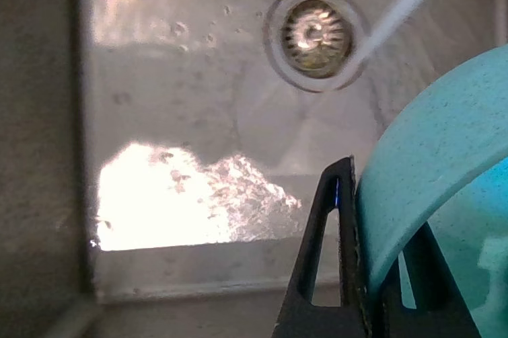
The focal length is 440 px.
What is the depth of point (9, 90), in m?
0.27
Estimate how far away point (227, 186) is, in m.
0.42
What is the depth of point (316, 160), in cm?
44.0
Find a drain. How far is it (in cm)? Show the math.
Location: (313, 25)
Opposite edges: (265, 31), (354, 44)
Span in pixels = sqrt((354 - 265)^2 + (44 - 31)^2) = 90 px
Real span: about 9.1 cm
Distance from the camera = focal length * real span / span in pixels = 440 * 9.1 / 90 = 44.5 cm
